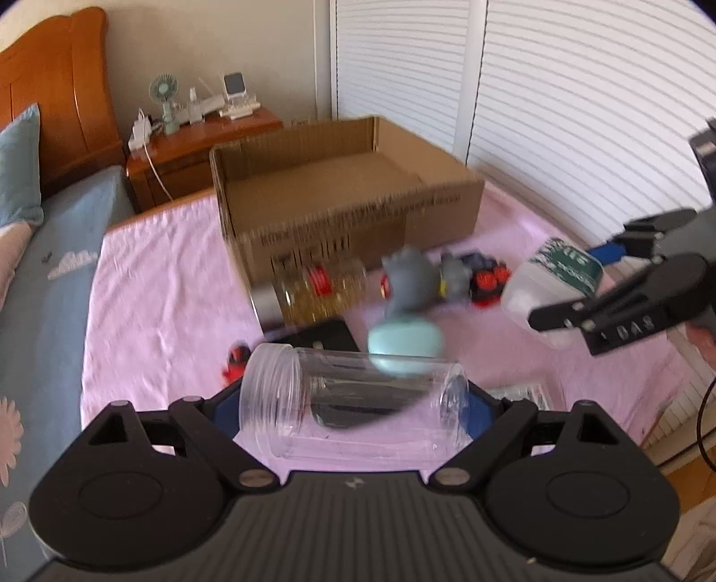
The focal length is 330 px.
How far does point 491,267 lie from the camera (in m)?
0.286

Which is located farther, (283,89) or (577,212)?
(283,89)

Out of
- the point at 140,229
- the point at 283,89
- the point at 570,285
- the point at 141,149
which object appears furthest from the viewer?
the point at 283,89

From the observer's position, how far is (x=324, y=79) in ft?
3.763

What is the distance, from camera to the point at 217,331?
10.72 inches

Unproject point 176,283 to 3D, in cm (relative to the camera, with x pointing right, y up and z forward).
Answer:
(-18.6, 1.8, 31.2)

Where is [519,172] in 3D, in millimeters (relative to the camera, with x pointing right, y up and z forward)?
(336, 264, 590)

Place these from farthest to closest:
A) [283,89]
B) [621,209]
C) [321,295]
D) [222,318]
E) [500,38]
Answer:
[283,89]
[500,38]
[621,209]
[222,318]
[321,295]

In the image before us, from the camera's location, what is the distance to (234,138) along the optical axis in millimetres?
820

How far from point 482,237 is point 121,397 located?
400mm

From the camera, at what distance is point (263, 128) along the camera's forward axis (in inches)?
33.07

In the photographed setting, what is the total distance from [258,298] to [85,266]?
19.43 inches

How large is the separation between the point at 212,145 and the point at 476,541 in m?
0.977

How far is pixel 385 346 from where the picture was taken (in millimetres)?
239

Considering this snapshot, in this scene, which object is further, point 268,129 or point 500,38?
point 268,129

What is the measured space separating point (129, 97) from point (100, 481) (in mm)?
1292

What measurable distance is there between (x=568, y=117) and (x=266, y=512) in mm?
649

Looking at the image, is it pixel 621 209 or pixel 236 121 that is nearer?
pixel 621 209

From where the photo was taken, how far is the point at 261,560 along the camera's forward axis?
38mm

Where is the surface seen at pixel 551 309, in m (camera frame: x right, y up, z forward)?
(0.124, -0.005, 0.186)

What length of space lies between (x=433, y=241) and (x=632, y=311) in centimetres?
22.3

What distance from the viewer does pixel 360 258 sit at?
0.982 ft

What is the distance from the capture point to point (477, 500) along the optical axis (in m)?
0.052
